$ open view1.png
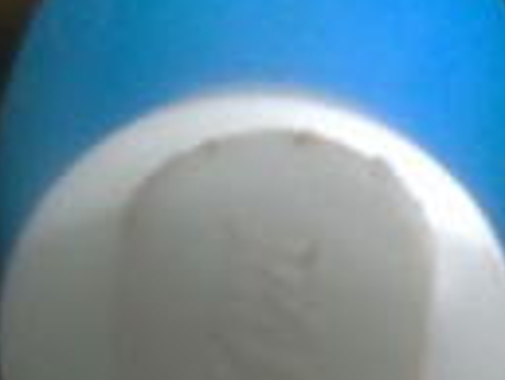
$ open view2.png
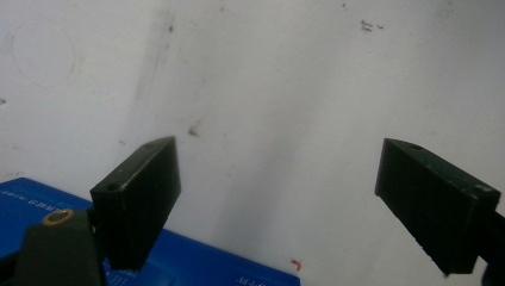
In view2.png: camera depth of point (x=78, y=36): 19.0 cm
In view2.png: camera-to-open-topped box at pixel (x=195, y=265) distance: 18.8 cm
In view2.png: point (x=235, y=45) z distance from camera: 18.4 cm
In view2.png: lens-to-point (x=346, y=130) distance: 18.9 cm
